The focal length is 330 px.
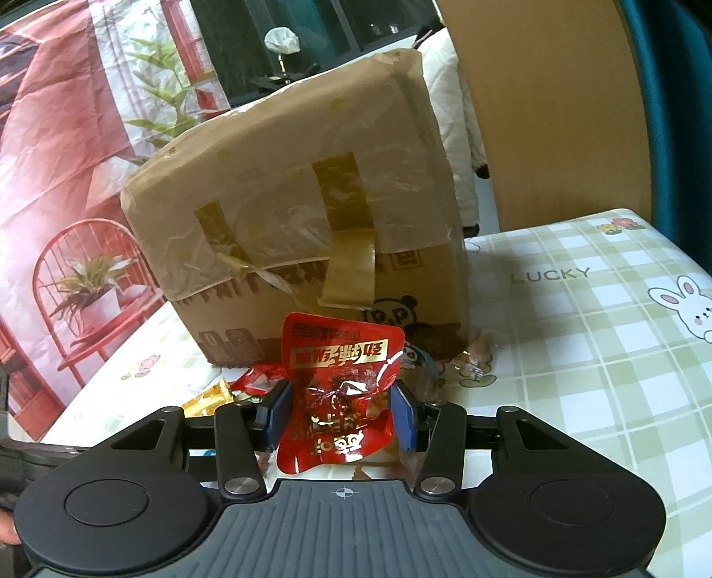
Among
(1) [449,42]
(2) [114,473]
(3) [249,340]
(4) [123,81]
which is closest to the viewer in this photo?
(2) [114,473]

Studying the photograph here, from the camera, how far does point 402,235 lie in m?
0.206

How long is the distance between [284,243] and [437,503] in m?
0.210

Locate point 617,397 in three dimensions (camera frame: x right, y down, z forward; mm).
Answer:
(183, 56, 158)

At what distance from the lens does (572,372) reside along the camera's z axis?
194mm

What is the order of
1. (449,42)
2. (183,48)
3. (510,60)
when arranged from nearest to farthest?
(510,60) → (449,42) → (183,48)

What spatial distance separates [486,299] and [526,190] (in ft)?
1.104

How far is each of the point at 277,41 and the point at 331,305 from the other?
5.880ft

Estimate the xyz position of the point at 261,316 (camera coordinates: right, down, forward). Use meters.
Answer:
(-0.072, 0.004, 0.291)

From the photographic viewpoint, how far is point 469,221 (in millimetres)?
783

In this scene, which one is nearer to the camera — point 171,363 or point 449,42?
point 171,363

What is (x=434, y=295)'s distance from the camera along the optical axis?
8.89 inches

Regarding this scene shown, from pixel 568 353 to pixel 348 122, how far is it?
223 mm

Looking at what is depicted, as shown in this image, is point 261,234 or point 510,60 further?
point 510,60

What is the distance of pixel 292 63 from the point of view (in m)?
1.388

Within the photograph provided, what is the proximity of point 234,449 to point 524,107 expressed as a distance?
23.17 inches

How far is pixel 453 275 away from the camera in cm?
21.5

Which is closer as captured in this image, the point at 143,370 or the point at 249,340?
the point at 249,340

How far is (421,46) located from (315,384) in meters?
0.874

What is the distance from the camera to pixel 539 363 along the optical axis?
0.215 metres

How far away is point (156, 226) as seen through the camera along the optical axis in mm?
265

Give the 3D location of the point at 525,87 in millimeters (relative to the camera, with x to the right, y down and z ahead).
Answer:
(292, -358, 378)

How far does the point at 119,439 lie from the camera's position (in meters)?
0.066
